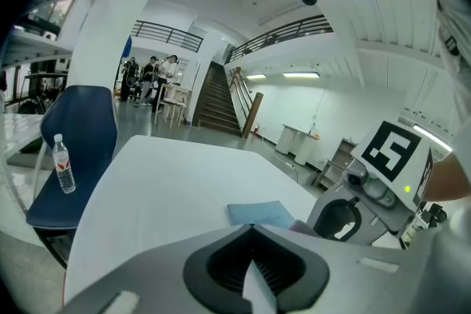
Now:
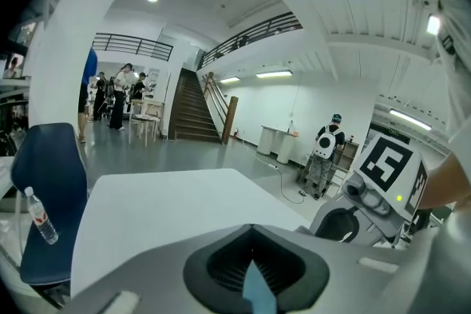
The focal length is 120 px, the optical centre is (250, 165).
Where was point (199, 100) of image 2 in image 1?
[225, 93]
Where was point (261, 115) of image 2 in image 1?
[284, 114]
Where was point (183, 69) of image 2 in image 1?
[212, 62]
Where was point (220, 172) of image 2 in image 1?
[245, 153]
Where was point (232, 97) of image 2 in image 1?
[257, 93]
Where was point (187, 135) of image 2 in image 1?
[209, 124]
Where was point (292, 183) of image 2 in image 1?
[307, 185]
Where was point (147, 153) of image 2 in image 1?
[171, 135]
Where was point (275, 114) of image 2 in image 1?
[298, 115]
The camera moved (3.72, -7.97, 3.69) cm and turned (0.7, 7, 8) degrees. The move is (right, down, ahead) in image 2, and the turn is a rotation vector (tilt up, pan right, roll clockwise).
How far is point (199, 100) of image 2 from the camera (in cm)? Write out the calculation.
Same point in image 1: (225, 93)
Lens distortion: too large to triangulate
Depth by eye ≈ 353.1 cm
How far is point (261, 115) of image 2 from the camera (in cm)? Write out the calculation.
Same point in image 1: (284, 114)
Lens distortion: small
Without the rotation = (284, 114) rotated by (-0.7, -7, -8) degrees = (261, 114)
Disparity in y = 114 - 115 = -1 px, too small to triangulate
Depth by eye ≈ 354.0 cm
